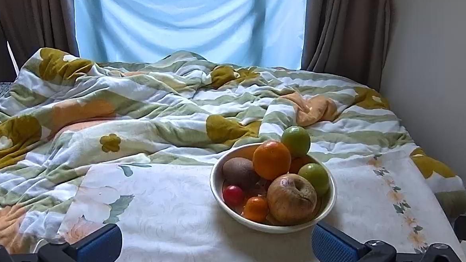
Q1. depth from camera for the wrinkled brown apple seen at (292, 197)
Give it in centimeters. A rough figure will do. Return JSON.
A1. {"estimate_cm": 37}

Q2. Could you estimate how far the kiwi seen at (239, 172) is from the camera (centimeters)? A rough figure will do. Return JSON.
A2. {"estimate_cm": 45}

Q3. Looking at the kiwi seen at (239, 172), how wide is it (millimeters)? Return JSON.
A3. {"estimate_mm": 46}

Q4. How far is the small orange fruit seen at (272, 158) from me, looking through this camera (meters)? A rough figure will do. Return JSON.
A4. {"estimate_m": 0.42}

